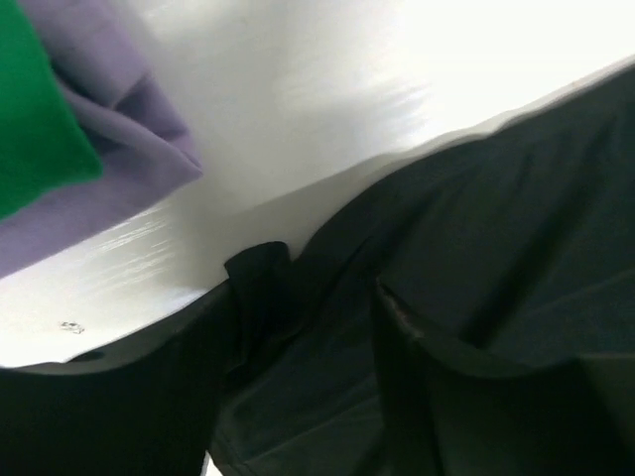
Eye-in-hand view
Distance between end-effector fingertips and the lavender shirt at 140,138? 7.9 centimetres from the fingertips.
